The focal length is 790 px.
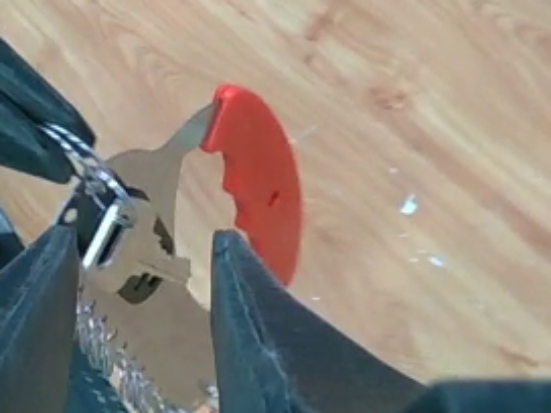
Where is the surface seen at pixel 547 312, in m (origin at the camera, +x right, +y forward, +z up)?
(0.157, 0.487, -0.061)

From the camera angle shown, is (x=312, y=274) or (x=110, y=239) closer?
(x=110, y=239)

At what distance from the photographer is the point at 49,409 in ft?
0.39

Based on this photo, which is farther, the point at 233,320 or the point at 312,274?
the point at 312,274

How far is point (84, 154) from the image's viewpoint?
0.18 metres

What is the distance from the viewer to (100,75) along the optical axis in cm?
64.3

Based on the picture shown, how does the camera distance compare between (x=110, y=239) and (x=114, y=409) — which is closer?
(x=110, y=239)

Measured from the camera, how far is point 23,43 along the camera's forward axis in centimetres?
68.0

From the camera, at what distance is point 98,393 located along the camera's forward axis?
52.4 cm

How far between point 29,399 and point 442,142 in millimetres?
475

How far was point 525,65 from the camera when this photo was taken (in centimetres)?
55.9

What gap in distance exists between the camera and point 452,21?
588 mm

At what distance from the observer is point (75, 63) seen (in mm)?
656

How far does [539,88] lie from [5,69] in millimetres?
449

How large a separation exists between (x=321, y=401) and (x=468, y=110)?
0.50 m

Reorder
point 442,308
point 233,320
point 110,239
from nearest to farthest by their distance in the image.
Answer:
point 233,320 → point 110,239 → point 442,308

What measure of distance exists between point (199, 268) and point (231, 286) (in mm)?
436

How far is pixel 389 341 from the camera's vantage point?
500 mm

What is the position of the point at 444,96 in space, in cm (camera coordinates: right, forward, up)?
(11.6, 56.3, 7.8)

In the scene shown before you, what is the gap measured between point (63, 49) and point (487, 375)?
42.7cm

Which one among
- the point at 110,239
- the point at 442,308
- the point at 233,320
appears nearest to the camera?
the point at 233,320

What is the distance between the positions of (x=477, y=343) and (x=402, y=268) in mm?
63

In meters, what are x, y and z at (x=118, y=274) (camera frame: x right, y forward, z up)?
(-0.040, 0.198, -0.017)
